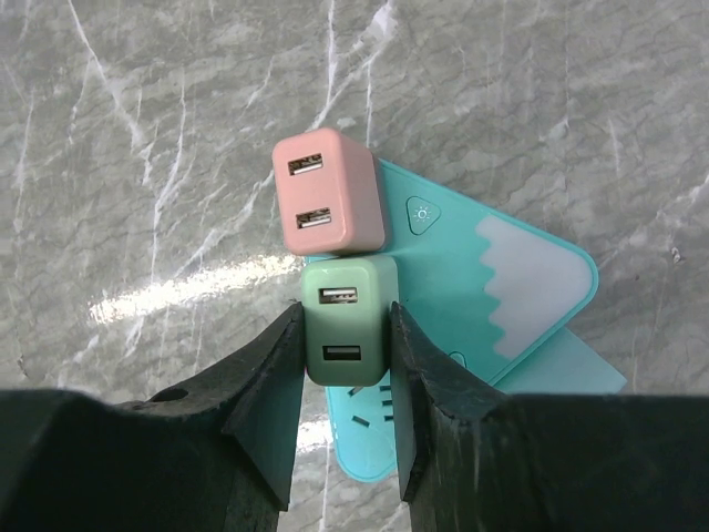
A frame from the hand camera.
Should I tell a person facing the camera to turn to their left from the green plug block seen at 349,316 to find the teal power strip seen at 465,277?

Yes.

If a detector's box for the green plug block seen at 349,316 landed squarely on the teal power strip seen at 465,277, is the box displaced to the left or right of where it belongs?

Right.

